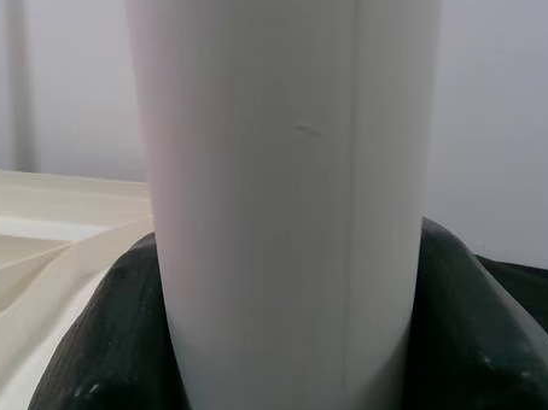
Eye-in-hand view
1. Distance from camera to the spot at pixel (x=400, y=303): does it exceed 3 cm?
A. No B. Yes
B.
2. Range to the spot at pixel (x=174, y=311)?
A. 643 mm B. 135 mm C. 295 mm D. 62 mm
D.
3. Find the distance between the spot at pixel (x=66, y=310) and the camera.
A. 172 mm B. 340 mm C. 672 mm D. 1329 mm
B.
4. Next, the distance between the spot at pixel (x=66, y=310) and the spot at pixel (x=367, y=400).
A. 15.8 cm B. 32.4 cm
B.
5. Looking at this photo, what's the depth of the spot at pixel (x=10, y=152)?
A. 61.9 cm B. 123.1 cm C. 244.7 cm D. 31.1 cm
A.
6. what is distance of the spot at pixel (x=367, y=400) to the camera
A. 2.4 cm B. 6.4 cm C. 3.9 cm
B.
